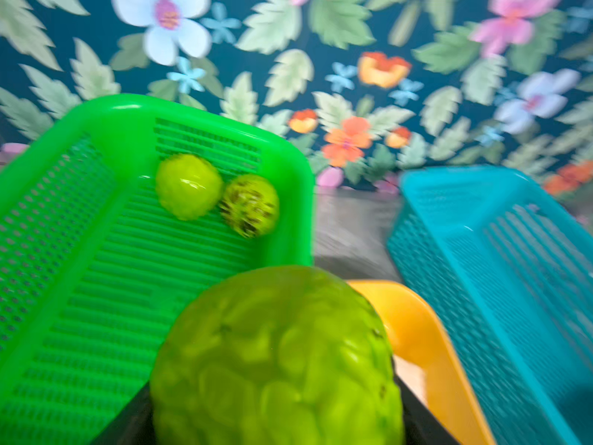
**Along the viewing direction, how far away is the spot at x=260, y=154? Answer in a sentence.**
The camera sees the spot at x=260, y=154 at a depth of 12.1in.

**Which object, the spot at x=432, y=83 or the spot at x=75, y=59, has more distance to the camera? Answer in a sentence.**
In this photo, of the spot at x=432, y=83 and the spot at x=75, y=59, the more distant one is the spot at x=432, y=83.

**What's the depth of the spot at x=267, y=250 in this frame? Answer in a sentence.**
From where the picture was taken, the spot at x=267, y=250 is about 12.1in away.

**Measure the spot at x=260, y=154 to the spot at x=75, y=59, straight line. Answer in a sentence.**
From the spot at x=260, y=154 to the spot at x=75, y=59 it is 8.6in.

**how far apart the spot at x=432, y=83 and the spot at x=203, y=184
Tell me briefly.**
Straight-line distance, the spot at x=432, y=83 to the spot at x=203, y=184: 12.5in.

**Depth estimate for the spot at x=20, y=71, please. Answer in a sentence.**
Measured from the camera, the spot at x=20, y=71 is 9.9in away.

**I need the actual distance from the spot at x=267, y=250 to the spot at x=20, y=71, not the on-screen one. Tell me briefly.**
Straight-line distance, the spot at x=267, y=250 to the spot at x=20, y=71: 13.0in.

